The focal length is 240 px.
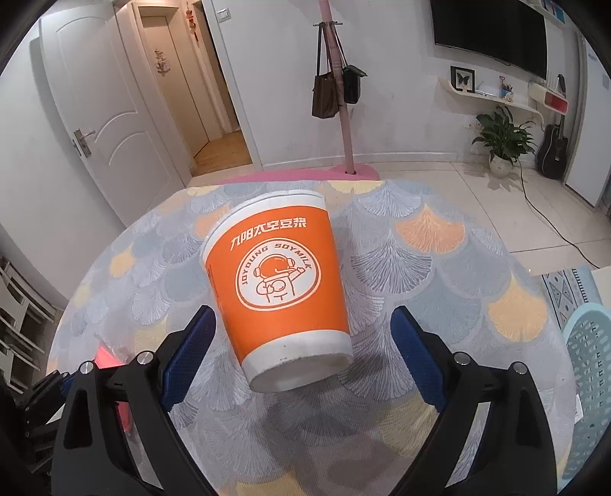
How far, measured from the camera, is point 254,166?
172.2cm

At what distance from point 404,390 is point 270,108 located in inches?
64.38

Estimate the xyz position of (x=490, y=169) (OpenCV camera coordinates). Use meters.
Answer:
(1.396, -0.593, 1.283)

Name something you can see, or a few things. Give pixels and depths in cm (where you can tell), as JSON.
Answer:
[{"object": "pink coat stand", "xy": [339, 88], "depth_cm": 99.7}, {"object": "orange paper cup", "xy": [276, 282], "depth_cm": 10.3}, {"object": "light blue laundry-style basket", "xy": [588, 366]}]

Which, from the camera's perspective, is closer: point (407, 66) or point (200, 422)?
point (200, 422)

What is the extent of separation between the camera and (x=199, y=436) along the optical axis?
0.323ft

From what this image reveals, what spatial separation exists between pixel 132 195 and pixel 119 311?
1.56 metres

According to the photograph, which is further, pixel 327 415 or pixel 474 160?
pixel 474 160

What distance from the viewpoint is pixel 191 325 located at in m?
0.09

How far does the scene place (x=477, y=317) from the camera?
0.11 metres

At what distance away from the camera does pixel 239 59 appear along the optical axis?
3.564 feet

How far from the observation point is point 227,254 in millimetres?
129

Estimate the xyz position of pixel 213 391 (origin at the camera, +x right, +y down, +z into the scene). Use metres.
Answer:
(-0.057, 0.089, 0.119)

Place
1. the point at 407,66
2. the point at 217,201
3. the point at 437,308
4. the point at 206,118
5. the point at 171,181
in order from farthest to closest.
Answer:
the point at 206,118 > the point at 171,181 > the point at 407,66 > the point at 217,201 > the point at 437,308

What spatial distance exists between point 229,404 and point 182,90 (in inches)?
126.03

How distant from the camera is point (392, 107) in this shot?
49.31 inches

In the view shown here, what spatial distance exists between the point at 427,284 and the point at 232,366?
0.445 feet

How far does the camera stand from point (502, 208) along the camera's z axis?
42.37 inches
